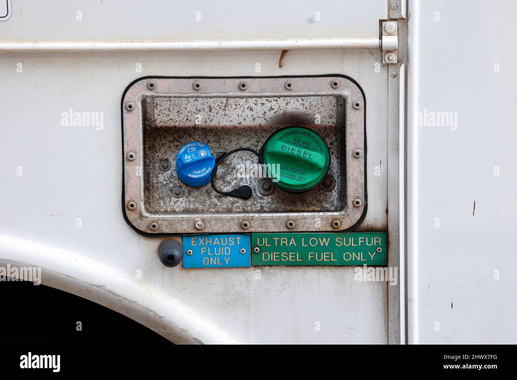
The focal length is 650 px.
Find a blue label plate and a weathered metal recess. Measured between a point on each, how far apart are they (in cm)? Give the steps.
Blue label plate: at (216, 251), depth ≈ 82.4 cm
Weathered metal recess: at (232, 130), depth ≈ 85.3 cm
Gap across the image ≈ 15.8 cm
Depth gap = 85.3 − 82.4 = 2.9 cm
Straight-line distance = √(gap across the image² + depth gap²) = √(15.8² + 2.9²) = 16.1 cm
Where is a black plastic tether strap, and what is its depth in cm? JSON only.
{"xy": [237, 192], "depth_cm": 84.9}
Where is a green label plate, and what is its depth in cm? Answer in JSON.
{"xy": [319, 249], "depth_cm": 82.7}
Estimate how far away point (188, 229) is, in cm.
82.6
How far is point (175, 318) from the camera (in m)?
0.824
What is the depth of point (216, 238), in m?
0.825
